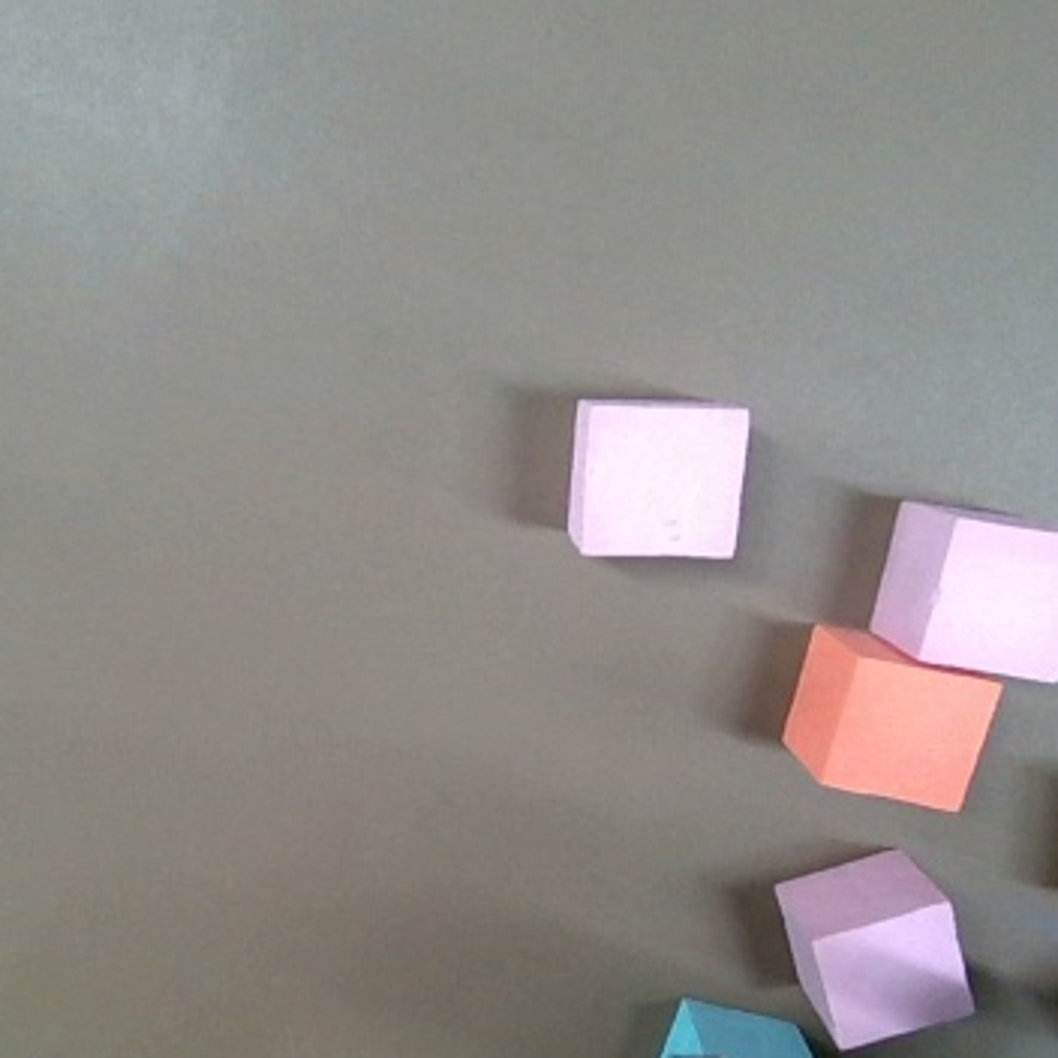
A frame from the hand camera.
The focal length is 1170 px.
Operator: Does the orange block at (891, 725) span more than 3 cm in width?
Robot: yes
Operator: To place the orange block at (891, 725) at the horizontal centre of the image, should we move it left or right?
Robot: left
